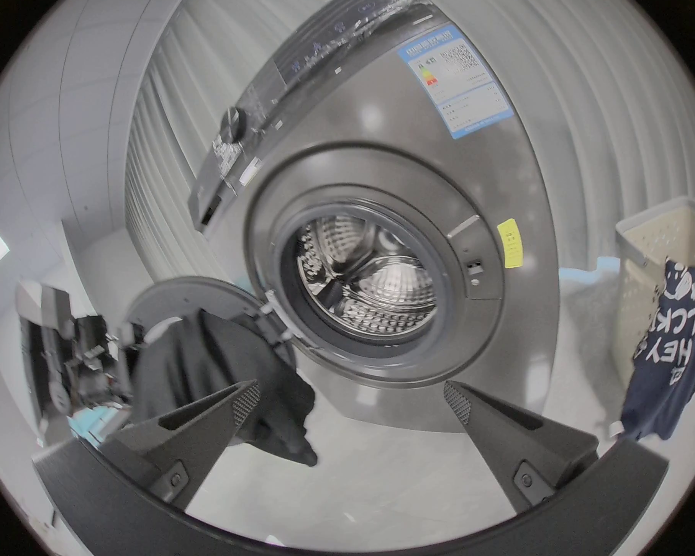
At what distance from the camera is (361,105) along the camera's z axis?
17.0 centimetres

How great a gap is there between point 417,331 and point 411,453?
1.198 ft

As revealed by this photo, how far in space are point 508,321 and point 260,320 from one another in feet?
1.432

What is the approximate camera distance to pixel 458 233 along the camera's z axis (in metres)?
0.203

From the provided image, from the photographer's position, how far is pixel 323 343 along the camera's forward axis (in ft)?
1.392

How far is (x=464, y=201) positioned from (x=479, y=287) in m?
0.106

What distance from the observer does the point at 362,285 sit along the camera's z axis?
673mm

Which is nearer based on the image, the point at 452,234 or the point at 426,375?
the point at 452,234

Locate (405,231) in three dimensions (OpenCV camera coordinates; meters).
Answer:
(0.067, -0.055, 0.226)

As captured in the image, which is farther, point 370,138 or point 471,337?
point 471,337

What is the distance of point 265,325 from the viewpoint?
0.400m

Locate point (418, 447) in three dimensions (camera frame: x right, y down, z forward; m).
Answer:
(0.192, 0.453, 0.411)

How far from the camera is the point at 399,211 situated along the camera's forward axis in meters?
0.223

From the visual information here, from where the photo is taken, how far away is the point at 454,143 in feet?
0.509

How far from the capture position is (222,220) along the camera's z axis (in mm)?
358

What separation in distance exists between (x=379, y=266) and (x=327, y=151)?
42.6 cm

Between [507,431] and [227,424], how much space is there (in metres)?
0.109

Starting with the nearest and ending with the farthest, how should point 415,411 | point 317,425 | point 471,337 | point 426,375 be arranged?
1. point 471,337
2. point 426,375
3. point 415,411
4. point 317,425

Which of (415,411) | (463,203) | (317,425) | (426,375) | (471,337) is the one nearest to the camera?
(463,203)

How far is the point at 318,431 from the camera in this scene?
610 mm

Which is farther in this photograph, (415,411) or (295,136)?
(415,411)

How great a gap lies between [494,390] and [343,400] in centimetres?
40.8

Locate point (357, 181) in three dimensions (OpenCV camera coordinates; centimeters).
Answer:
(1.2, -11.6, 22.7)
